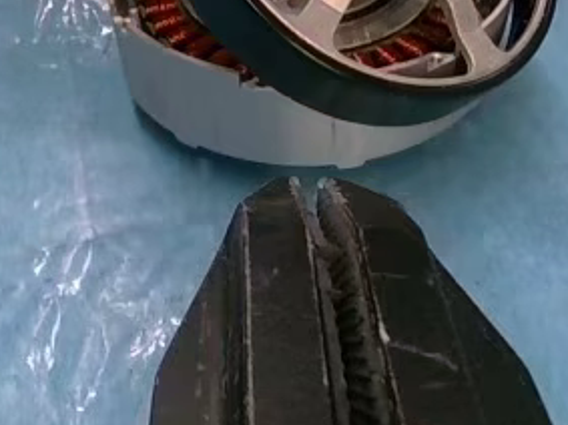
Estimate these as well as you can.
Q1. Range to the surface at [404, 223]?
1. 312 millimeters 2. 85 millimeters 3. 162 millimeters
A1. 2

Q2. How do the surface at [263, 407] and the surface at [239, 101] compare, which is closer to the camera?
1. the surface at [239, 101] 2. the surface at [263, 407]
A2. 2

Q3. Given 80 millimeters, is the surface at [558, 365] nearer the camera than that?
1. Yes 2. No
A3. 2

Q4. What's the range from the camera to the surface at [366, 373]?
1. 37 millimeters 2. 69 millimeters
A4. 2

Q5. Less than 34 millimeters from the camera: is that where the surface at [364, 337] is?
1. Yes 2. No
A5. 2

Q6. What is the distance between the camera and the surface at [436, 391]?
1. 46 millimeters 2. 66 millimeters
A6. 2

Q7. Based on this photo, what's the distance between the surface at [239, 101] and the surface at [404, 223]?
1. 77 millimeters 2. 148 millimeters
A7. 1

Q8. need distance the surface at [366, 373] to the surface at [263, 407]
Roughly is fine.
A8. 10 millimeters

